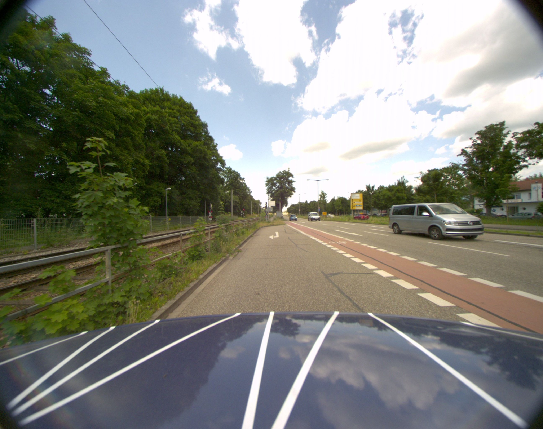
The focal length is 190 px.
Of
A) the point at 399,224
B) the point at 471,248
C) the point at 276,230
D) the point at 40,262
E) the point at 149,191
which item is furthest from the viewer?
the point at 149,191

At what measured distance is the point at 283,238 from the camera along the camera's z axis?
13148mm

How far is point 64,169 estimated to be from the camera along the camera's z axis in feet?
44.8

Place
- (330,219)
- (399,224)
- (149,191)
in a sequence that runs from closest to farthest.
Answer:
1. (399,224)
2. (149,191)
3. (330,219)

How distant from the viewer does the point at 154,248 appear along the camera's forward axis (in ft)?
12.0

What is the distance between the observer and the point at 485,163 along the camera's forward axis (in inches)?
1168

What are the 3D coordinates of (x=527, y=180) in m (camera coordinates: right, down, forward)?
(61.14, -8.78, 45.72)

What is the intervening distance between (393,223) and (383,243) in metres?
3.77

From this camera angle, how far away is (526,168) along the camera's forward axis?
25.8 meters

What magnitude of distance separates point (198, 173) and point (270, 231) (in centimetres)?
1854

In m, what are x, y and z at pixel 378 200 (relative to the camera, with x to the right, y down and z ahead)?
(26.64, -4.00, 48.16)

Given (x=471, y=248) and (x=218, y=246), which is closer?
(x=218, y=246)

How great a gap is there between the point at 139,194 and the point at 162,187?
3.00m

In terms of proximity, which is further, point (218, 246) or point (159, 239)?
point (159, 239)

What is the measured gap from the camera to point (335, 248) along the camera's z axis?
8.85 metres

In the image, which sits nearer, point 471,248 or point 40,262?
point 40,262

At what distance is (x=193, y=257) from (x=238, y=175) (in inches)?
2740

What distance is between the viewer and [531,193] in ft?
125

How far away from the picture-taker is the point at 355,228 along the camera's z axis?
1884 centimetres

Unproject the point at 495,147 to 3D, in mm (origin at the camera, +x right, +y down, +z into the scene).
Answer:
(33653, -10411, 28737)

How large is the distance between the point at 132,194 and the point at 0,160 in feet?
29.3

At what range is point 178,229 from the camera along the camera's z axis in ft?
64.9

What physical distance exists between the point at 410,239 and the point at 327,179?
39.7 metres
